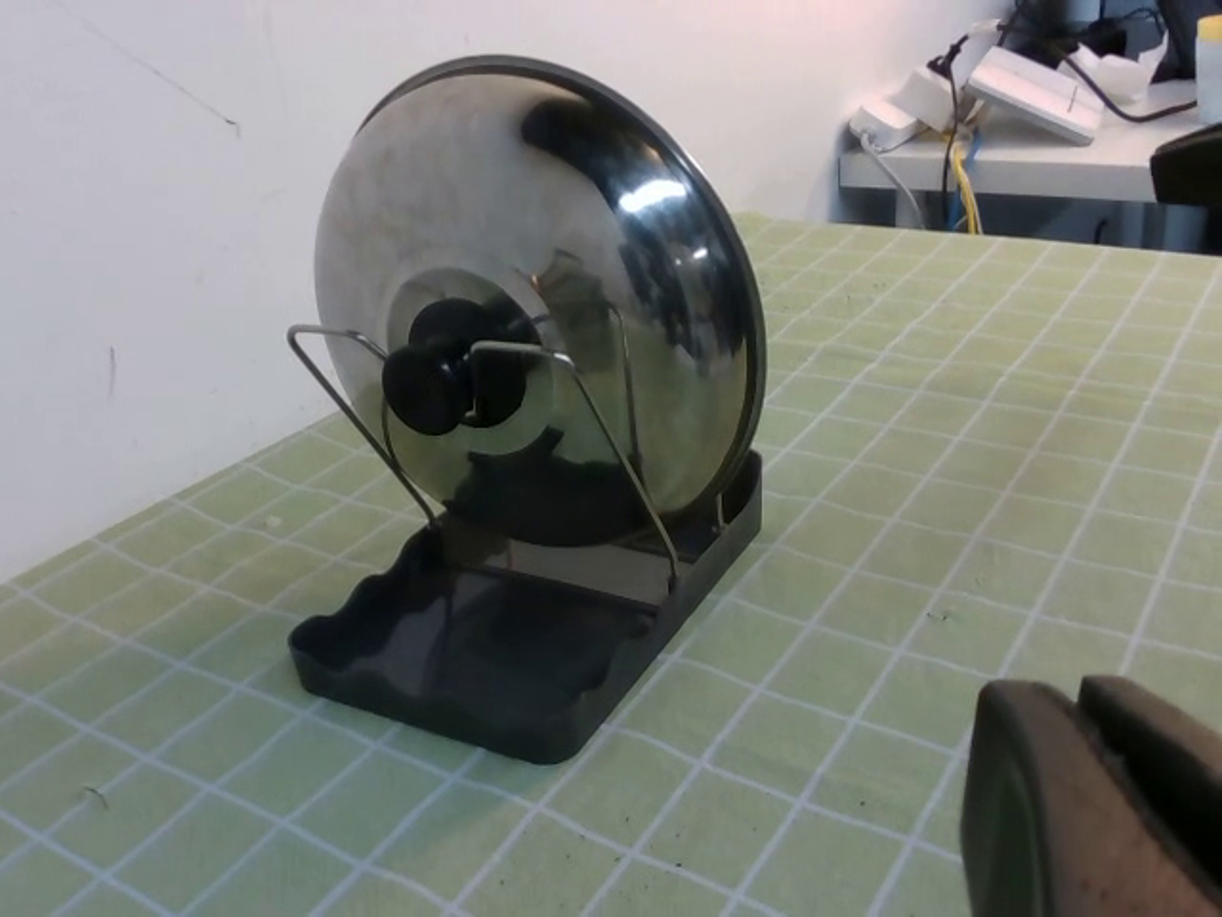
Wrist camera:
Who is nearer to the camera, the rack at (480, 640) or the power strip at (993, 86)? rack
What's the span of the power strip at (993, 86) along its longest direction in centimeters? No need to be exact. Leave out the unit. 15
dist the power strip at (993, 86) to the rack at (480, 640) in centimeters? No need to be exact. Leave out the unit. 98
